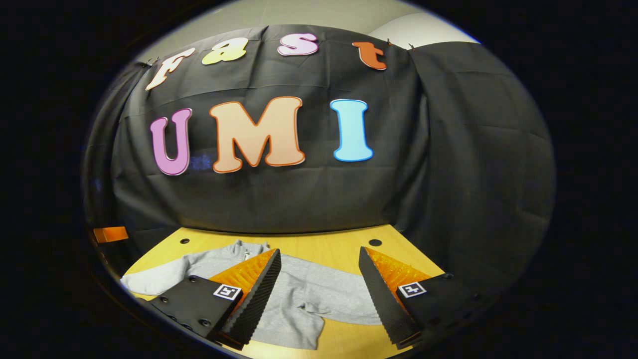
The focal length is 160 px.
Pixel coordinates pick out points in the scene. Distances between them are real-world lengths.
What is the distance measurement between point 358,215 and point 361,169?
24.3 cm

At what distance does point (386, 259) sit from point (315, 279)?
394 mm

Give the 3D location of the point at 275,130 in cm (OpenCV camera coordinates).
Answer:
(-17.5, -23.6, 58.2)

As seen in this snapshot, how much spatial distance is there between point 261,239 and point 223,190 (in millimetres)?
294

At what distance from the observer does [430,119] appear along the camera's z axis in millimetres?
719

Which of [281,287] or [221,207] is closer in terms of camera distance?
[281,287]

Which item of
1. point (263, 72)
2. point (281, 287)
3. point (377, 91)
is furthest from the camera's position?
point (377, 91)

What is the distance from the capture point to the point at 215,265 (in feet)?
1.351

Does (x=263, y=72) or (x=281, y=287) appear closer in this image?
(x=281, y=287)

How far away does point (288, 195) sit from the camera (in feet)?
2.152

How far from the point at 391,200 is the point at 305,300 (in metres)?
0.643

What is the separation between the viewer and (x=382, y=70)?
65.6 centimetres

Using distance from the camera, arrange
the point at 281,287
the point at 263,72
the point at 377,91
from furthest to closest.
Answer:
the point at 377,91, the point at 263,72, the point at 281,287

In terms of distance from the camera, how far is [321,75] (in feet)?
1.934

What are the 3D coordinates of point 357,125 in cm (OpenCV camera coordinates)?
(17.0, -29.5, 65.9)

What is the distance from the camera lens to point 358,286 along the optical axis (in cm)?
35.7

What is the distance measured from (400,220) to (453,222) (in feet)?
1.071

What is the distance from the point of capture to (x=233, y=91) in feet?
1.634

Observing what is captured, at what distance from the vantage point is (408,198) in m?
0.781

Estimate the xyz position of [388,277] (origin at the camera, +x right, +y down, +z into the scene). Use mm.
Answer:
(46, 73, 83)

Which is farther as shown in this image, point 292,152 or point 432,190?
point 432,190

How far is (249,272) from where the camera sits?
9.3cm

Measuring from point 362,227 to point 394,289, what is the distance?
2.421 ft
